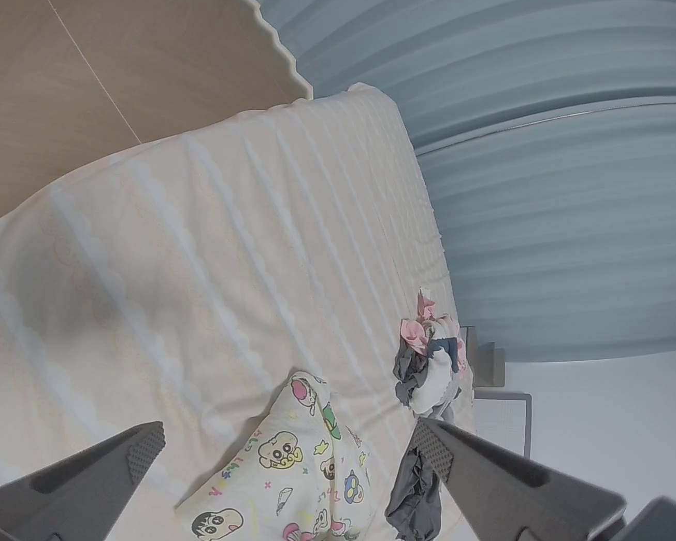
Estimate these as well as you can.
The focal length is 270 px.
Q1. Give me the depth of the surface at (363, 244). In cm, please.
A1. About 54.9 centimetres.

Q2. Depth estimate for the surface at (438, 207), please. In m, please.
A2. Looks like 1.482 metres.

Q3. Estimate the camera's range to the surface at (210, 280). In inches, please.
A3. Estimated at 9.7 inches.

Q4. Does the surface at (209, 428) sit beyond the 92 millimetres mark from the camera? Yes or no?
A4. yes

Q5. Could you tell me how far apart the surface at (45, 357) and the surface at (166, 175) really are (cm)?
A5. Roughly 19.4 centimetres in a straight line.

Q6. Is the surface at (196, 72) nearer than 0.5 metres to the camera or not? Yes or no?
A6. no

